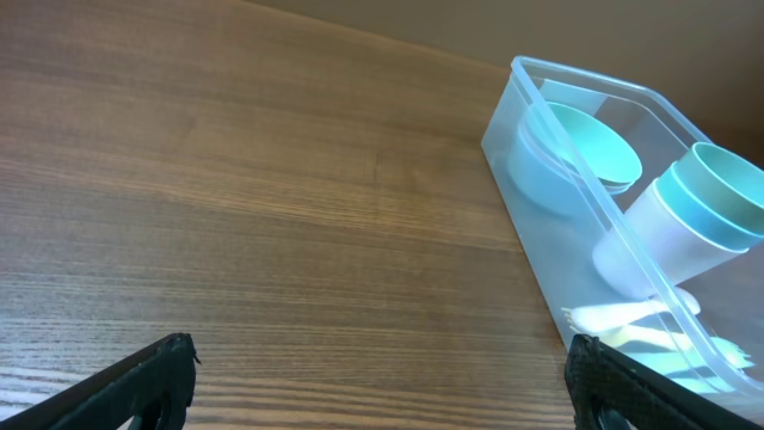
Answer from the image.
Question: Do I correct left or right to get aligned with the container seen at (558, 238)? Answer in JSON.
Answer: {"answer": "right"}

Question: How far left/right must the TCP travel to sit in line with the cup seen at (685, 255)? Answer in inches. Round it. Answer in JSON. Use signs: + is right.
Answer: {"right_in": 9}

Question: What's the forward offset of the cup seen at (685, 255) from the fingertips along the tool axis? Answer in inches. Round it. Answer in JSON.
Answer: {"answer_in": 7}

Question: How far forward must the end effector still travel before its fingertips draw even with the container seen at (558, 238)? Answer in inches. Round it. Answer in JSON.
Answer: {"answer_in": 7}

